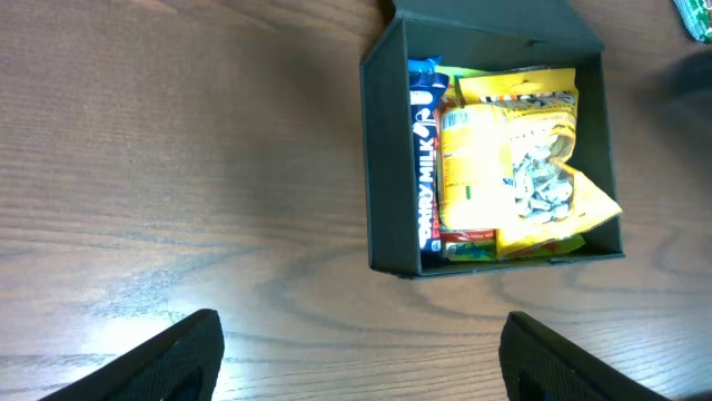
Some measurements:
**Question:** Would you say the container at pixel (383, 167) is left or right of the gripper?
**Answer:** right

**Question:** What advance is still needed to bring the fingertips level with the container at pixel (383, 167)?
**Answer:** 8 inches

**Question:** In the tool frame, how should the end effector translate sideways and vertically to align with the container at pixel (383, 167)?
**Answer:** right 1 inch, down 1 inch

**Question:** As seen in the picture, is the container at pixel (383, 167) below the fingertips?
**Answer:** no

